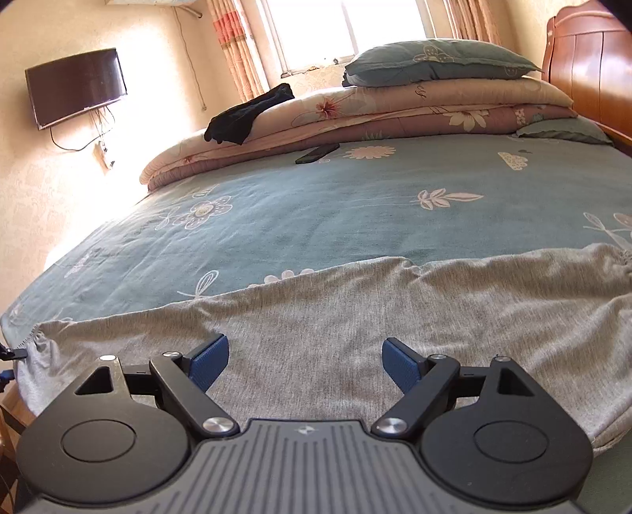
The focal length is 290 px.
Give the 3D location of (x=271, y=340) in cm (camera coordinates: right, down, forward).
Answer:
(-3.4, 6.6, 27.7)

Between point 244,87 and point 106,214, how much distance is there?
5.332 ft

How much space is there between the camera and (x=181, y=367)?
0.319 feet

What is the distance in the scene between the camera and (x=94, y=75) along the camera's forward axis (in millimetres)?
1167

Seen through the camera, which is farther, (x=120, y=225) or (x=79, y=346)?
(x=120, y=225)

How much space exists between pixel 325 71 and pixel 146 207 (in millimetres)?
1997

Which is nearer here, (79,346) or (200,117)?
(79,346)

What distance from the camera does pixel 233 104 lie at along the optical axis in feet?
7.87

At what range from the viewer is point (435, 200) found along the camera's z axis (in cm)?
43.5

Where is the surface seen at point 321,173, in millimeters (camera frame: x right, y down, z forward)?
(35, -237, 678)

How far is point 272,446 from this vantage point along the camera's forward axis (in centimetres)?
5.2

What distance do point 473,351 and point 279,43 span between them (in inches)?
113.27

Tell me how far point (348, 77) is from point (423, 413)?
107.3cm

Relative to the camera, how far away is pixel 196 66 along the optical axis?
6.831 ft

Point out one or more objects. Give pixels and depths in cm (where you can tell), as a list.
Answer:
- grey garment (356, 308): 28.0 cm
- wooden headboard (593, 59)
- pillow (435, 59): 67.1 cm
- blue flowered bed (316, 206): 52.9 cm
- dark phone (318, 153): 86.4 cm
- black garment (249, 115): 96.4 cm

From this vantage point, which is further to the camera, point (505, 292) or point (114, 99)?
point (114, 99)

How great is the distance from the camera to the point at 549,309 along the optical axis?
0.623ft

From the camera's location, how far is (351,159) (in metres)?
0.73
